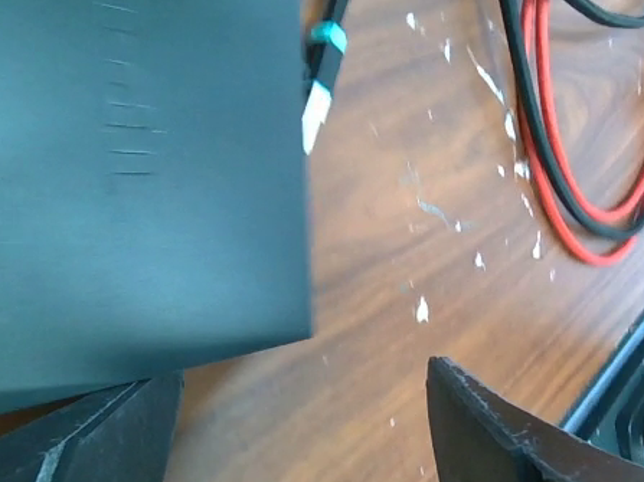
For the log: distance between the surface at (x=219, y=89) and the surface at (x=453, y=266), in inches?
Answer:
5.8 inches.
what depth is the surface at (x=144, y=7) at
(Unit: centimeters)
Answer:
12.0 centimeters.
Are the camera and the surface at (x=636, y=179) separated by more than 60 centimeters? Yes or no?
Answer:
No.
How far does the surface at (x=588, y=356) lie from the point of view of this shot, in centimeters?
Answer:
35.8 centimeters.
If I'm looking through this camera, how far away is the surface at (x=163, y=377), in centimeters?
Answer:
13.0 centimeters.
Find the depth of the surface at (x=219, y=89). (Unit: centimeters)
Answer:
13.3 centimeters.
